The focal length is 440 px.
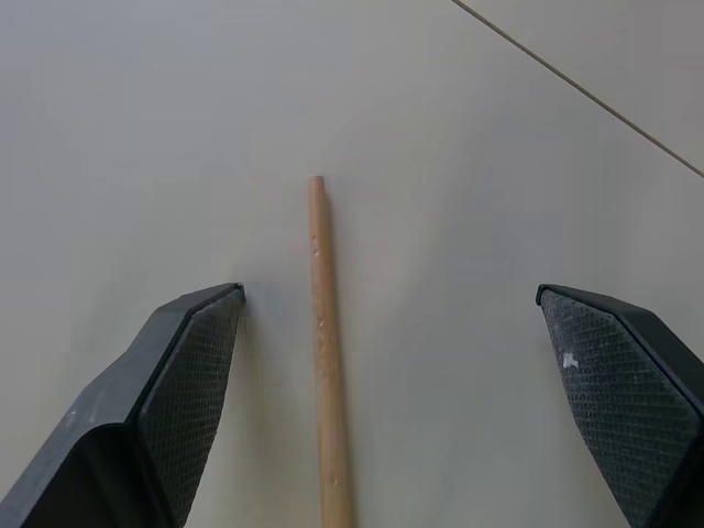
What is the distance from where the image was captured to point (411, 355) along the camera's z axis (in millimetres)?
111

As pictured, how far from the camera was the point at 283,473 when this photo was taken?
3.93 inches

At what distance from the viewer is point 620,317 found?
74 mm

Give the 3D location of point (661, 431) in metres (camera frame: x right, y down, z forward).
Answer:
(0.044, 0.024, 0.061)

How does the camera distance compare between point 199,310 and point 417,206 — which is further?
point 417,206

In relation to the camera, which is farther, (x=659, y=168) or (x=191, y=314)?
(x=659, y=168)

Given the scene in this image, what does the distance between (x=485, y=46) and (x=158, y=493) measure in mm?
149

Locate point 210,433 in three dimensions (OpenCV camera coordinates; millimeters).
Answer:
(-26, 31, 79)

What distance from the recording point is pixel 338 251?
0.375 ft

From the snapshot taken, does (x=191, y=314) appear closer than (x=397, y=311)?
Yes

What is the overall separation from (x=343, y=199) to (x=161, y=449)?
0.076 m

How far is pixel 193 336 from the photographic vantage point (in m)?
0.072

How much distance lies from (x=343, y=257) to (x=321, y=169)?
25 mm

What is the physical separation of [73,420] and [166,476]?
15 millimetres

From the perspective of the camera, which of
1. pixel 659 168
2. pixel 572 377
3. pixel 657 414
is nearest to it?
pixel 657 414

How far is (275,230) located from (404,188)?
3.7 cm

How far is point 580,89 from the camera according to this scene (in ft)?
0.460

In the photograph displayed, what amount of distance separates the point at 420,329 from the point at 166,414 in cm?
6.7

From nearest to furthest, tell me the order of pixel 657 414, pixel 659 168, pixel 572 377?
pixel 657 414 < pixel 572 377 < pixel 659 168

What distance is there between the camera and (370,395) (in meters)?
0.107

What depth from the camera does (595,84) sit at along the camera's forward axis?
0.141m

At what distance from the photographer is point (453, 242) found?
118mm

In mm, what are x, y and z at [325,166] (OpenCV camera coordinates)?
(-8, -27, 119)
